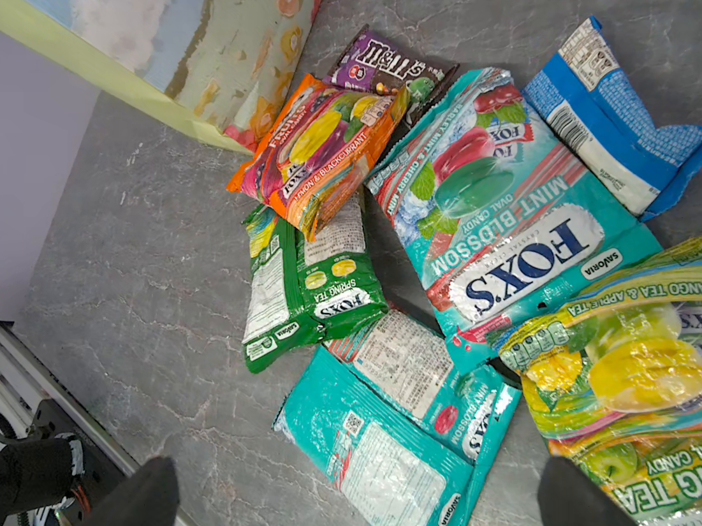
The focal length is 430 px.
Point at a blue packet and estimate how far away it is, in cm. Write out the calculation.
Location: (645, 161)
Opposite edges: (551, 59), (687, 182)
Span in the image = sqrt((687 - 551)**2 + (182 - 59)**2) = 183 px
Physical span ~ 11.0 cm
Depth = focal length * physical span / span in the image = 430 * 11.0 / 183 = 25.8 cm
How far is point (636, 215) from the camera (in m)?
0.257
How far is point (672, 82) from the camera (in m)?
0.271
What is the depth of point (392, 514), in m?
0.273
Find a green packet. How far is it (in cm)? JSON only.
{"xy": [318, 294], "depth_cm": 30.8}
